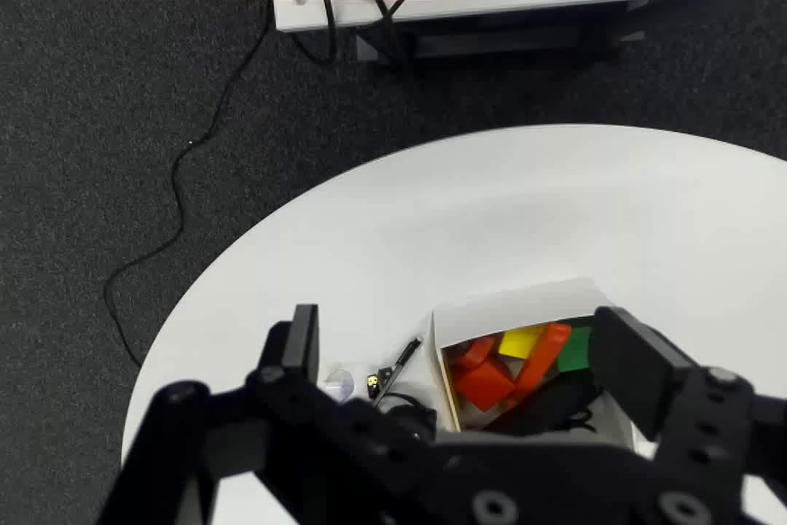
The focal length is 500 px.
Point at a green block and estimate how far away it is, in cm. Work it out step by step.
Location: (573, 354)
Endpoints: (572, 370), (574, 327)
Size in the image = sqrt((574 - 572)^2 + (370 - 327)^2) = 43 px
Actual size ≈ 4.9 cm
Depth = focal length * actual size / size in the image = 500 * 4.9 / 43 = 57.0 cm
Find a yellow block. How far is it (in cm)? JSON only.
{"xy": [518, 340], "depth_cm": 54.3}
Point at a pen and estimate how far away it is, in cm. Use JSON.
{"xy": [414, 343], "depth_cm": 61.1}
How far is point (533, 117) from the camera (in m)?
1.206
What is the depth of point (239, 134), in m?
1.309
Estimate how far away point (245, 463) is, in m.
0.112
